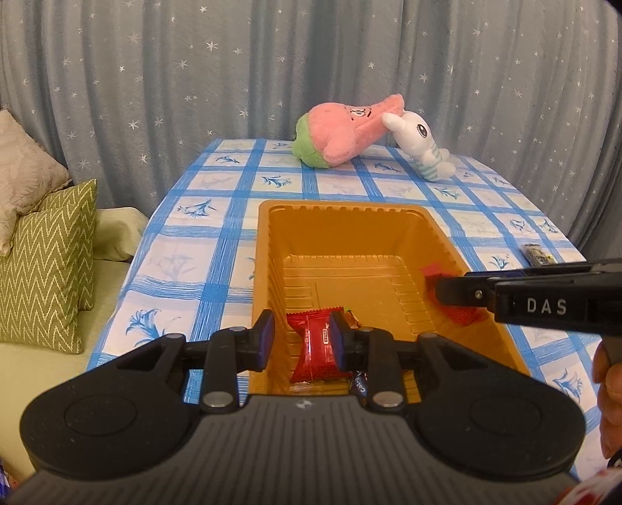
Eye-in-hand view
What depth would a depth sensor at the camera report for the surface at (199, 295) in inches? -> 12 inches
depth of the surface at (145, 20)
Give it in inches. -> 20 inches
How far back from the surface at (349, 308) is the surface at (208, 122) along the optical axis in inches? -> 17 inches
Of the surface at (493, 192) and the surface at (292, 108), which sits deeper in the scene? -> the surface at (292, 108)
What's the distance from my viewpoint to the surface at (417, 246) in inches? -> 14 inches
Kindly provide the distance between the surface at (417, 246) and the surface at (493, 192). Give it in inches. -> 16 inches
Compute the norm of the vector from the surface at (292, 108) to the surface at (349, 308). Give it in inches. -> 25 inches
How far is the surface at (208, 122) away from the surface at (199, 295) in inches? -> 25 inches
